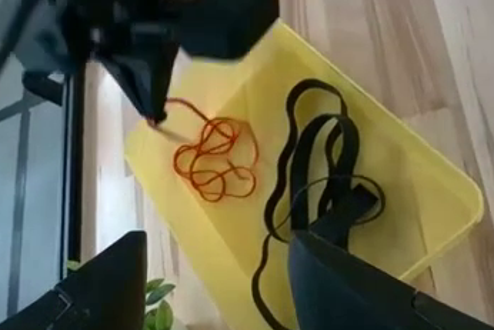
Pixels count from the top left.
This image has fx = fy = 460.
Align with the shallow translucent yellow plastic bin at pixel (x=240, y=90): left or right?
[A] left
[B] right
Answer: B
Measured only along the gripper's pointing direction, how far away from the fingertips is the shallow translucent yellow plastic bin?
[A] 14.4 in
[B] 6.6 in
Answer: A
